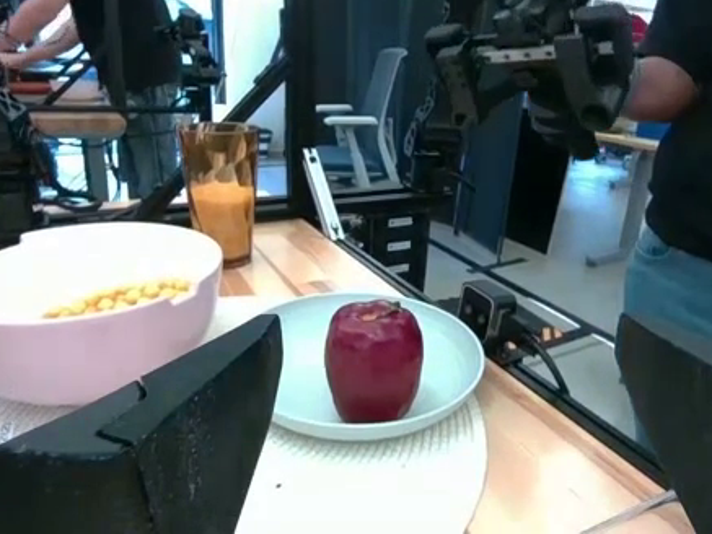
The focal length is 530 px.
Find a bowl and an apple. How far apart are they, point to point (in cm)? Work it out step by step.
Bowl: pixel (48, 362), depth ≈ 30.9 cm
Apple: pixel (373, 341), depth ≈ 32.5 cm
Gap in the image plane ≈ 19.2 cm
Depth gap = 32.5 − 30.9 = 1.6 cm
Distance = √(gap in the image plane² + depth gap²) = √(19.2² + 1.6²) = 19.3 cm
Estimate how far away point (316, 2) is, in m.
0.744
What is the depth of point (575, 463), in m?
0.350
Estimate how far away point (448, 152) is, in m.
0.934
